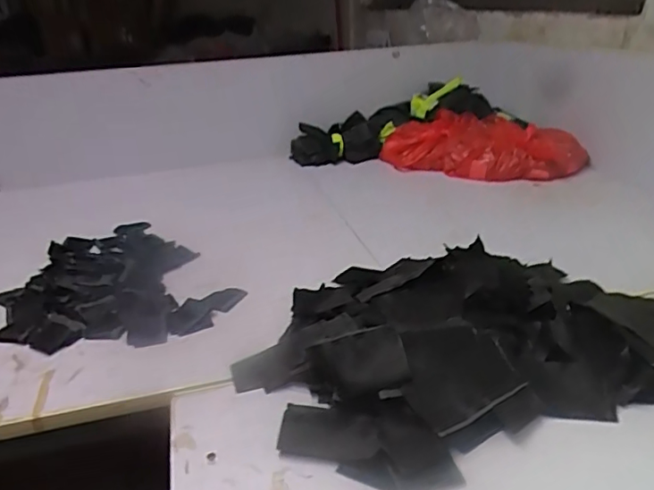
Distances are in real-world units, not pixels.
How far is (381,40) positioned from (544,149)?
1275 millimetres

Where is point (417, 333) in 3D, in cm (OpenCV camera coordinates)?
(8.8, 8.5, 53.1)

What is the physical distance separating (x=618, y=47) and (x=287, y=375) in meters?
0.99

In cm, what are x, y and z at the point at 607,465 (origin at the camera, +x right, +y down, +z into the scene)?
(23.3, 18.3, 45.4)

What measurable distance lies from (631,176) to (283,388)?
0.81m

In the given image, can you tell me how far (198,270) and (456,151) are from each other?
65.4 centimetres

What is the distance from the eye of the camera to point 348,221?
145.9cm

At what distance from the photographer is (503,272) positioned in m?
0.61

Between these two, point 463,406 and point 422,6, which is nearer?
point 463,406

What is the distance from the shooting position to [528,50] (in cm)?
147.0

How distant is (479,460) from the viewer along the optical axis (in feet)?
1.51

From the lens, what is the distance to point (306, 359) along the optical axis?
1.870 feet

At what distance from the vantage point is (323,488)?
0.45 meters

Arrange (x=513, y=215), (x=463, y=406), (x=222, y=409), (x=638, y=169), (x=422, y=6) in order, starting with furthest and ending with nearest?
(x=422, y=6) → (x=513, y=215) → (x=638, y=169) → (x=222, y=409) → (x=463, y=406)

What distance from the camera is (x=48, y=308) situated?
28.94 inches

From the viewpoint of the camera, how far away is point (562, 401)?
0.51 m

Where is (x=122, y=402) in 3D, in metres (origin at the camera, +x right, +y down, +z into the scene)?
(-0.216, 0.167, 0.579)

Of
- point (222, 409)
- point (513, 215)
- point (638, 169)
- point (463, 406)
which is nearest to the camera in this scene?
point (463, 406)

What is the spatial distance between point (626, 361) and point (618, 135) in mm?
731

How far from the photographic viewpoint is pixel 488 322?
56.2 centimetres

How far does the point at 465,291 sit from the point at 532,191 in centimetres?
61.8

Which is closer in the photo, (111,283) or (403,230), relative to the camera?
(111,283)

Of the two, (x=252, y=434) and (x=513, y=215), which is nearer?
(x=252, y=434)
